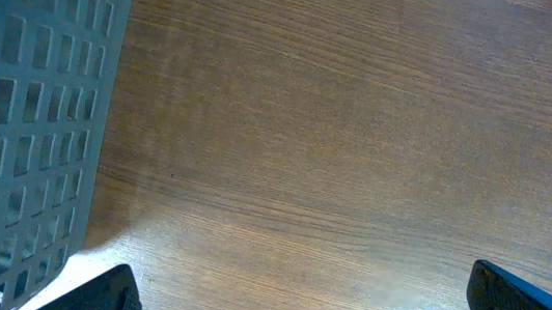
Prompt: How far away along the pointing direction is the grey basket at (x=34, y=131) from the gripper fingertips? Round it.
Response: Roughly 0.15m ahead of the tips.

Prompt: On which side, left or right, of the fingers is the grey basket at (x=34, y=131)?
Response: The grey basket at (x=34, y=131)? left.

